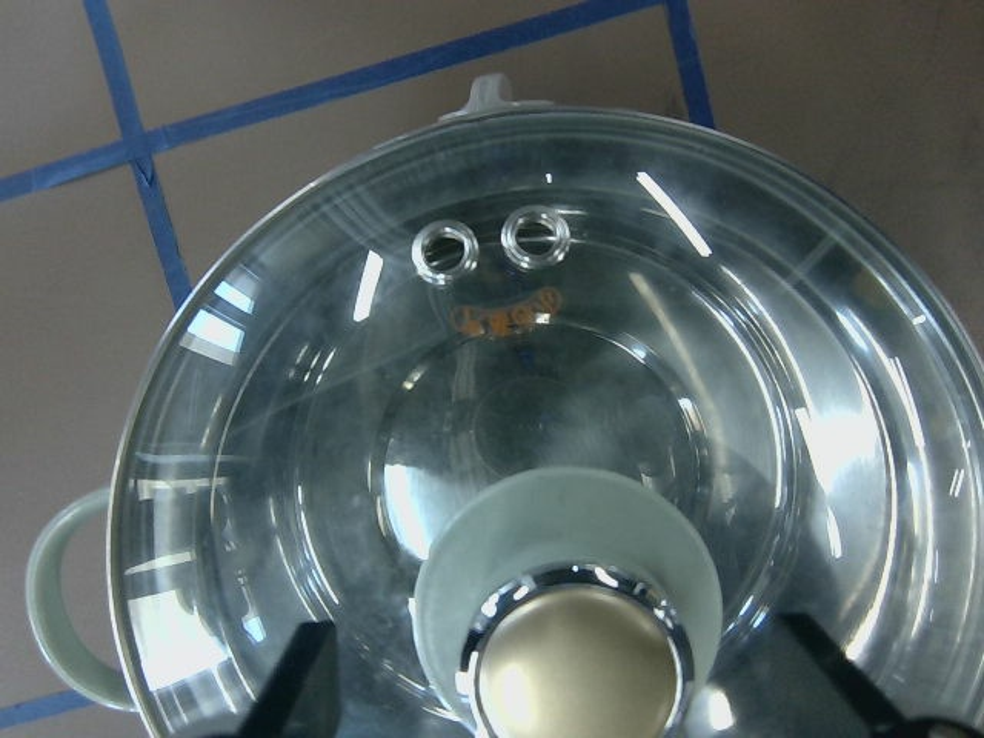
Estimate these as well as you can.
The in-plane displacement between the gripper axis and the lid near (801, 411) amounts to 8.7 centimetres right and 3.9 centimetres up.
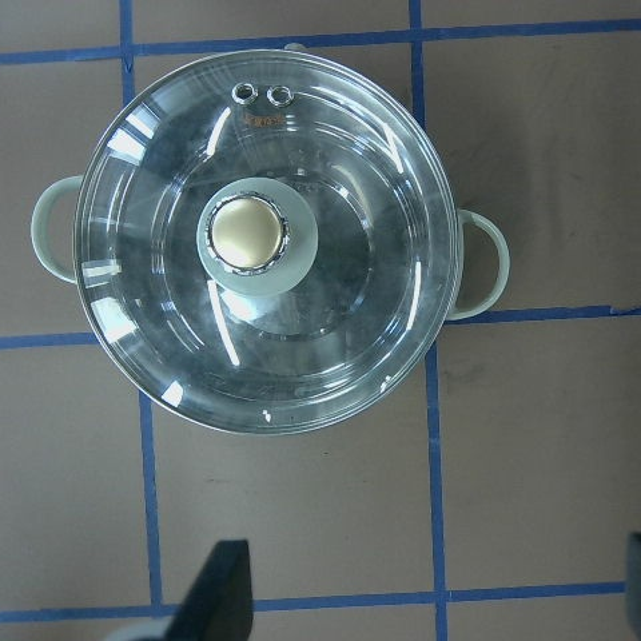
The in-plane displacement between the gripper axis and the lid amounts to 7.4 centimetres left and 8.5 centimetres up.
